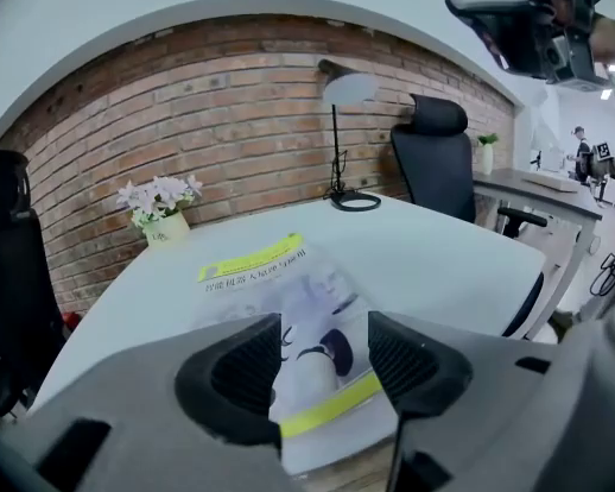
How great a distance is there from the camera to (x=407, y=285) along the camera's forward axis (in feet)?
0.671

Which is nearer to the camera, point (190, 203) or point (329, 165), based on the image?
point (190, 203)

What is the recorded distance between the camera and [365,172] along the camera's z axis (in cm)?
67.3

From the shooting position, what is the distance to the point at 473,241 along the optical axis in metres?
0.245

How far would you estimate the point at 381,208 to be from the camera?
0.471 metres

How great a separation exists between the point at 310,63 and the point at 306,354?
2.559 feet

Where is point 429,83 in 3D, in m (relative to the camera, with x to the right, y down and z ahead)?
(0.593, -0.798, 0.553)

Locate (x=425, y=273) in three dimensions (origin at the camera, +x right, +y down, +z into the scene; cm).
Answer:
(16.0, 4.2, 21.4)

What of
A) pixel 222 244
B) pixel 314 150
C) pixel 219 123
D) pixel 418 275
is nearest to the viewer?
pixel 418 275

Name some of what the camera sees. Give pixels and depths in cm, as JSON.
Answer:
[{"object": "book", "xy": [267, 282], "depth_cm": 23.7}]

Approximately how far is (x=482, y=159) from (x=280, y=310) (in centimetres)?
137.6

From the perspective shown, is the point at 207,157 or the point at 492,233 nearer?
the point at 492,233

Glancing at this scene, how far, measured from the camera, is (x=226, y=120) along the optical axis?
467 millimetres

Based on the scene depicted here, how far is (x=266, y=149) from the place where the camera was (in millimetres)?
540

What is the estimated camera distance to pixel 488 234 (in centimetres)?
24.7

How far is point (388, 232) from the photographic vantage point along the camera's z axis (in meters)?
0.338

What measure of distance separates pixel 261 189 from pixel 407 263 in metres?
0.517

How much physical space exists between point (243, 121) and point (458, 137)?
0.936m
